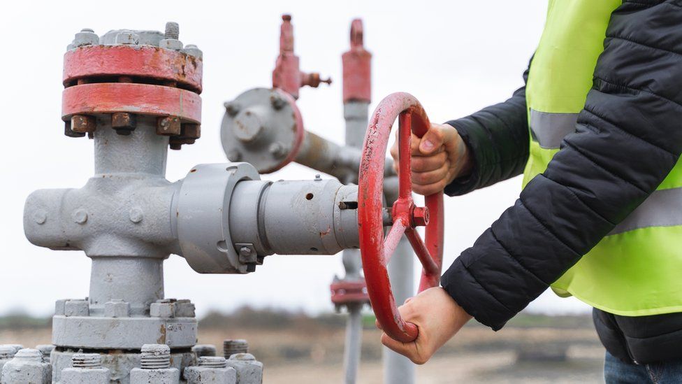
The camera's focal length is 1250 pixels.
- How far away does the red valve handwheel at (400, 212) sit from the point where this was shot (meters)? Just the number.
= 1.765
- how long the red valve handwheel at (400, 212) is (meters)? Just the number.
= 0.330
